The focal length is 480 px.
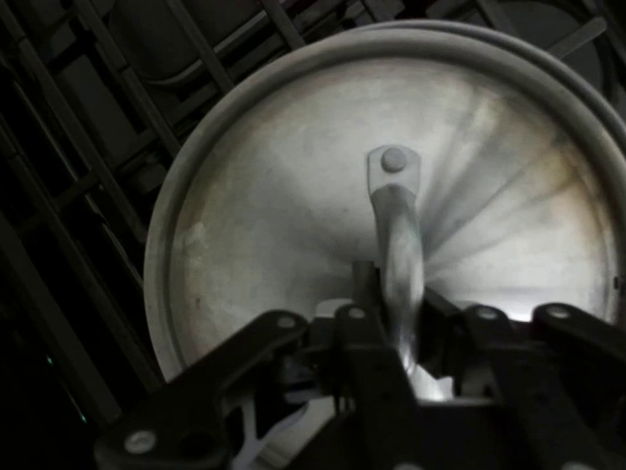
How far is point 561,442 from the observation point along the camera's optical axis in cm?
7.6

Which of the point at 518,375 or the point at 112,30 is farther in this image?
the point at 112,30

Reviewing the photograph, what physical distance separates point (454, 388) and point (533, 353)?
18 mm

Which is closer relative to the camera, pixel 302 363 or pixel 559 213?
pixel 302 363

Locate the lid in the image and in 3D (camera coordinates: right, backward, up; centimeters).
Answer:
(274, 195), at (-1.5, -18.7, 1.6)

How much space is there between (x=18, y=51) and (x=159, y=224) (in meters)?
0.23

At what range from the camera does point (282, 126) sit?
18.9cm

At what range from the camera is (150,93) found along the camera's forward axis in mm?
314

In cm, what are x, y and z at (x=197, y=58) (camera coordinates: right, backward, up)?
(-7.7, -31.7, 11.8)

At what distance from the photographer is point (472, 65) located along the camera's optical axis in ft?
0.59

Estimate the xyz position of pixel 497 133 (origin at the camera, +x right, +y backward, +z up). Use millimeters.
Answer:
(68, -182, 38)

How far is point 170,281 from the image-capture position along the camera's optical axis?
0.20m

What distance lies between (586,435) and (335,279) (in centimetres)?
10.8

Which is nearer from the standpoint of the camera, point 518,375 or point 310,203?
point 518,375

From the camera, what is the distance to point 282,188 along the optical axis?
187 millimetres

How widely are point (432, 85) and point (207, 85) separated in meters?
0.18

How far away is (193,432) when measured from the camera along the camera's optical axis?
0.09m

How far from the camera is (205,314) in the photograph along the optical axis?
0.19 meters
